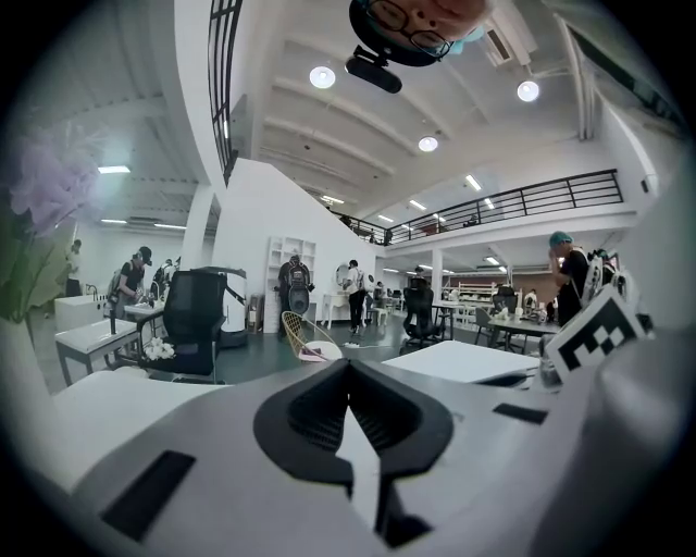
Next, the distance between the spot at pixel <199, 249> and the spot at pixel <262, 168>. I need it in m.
2.550
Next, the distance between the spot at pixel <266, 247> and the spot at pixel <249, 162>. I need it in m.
2.237
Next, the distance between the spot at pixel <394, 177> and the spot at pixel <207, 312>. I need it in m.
8.652
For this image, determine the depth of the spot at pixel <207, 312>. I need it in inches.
42.4
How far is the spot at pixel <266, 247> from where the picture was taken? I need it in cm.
334.6
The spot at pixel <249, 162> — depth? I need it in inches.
124.4
